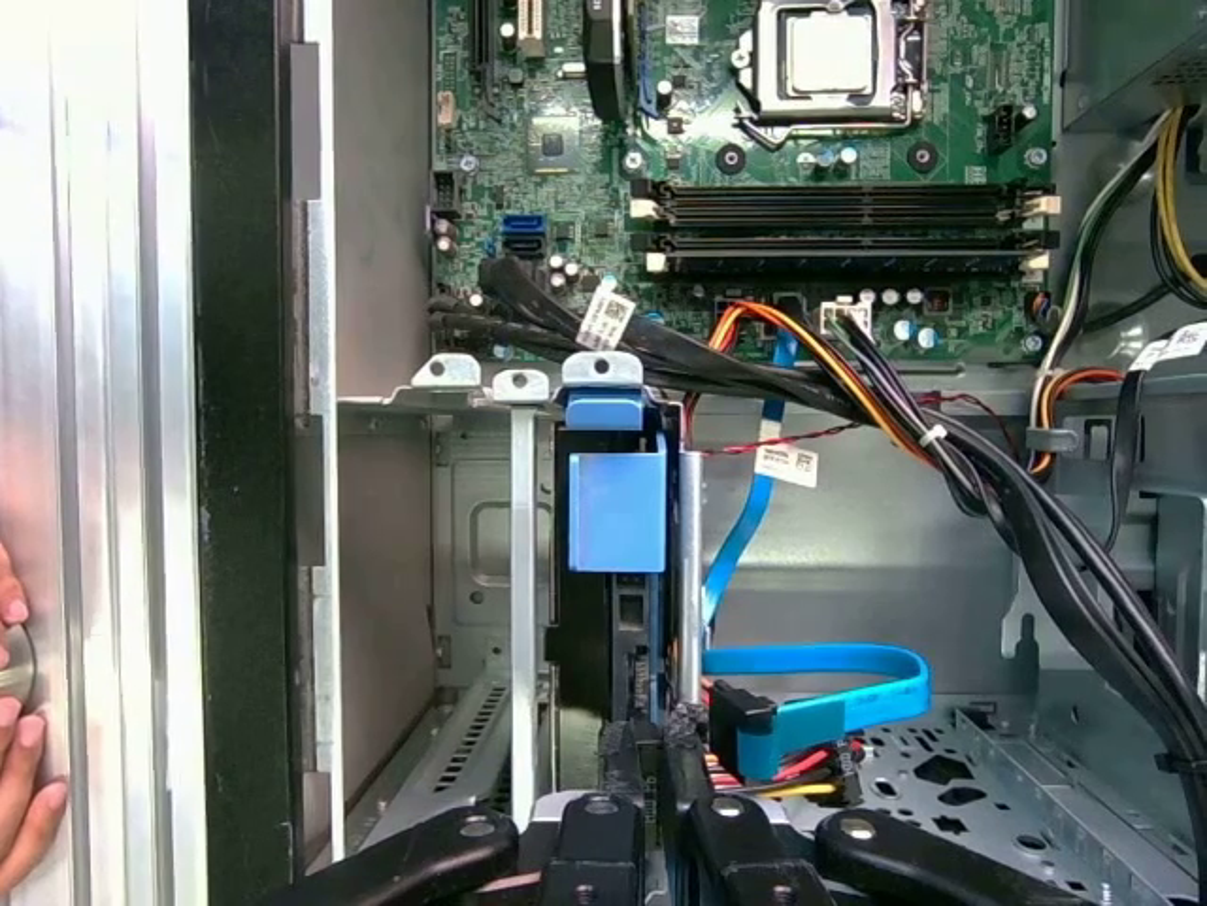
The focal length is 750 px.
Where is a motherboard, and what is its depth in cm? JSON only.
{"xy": [815, 155], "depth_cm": 29.2}
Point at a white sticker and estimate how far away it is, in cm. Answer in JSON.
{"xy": [789, 463], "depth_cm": 26.0}
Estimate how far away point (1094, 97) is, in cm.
27.6
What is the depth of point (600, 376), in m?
0.16
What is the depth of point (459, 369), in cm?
16.3
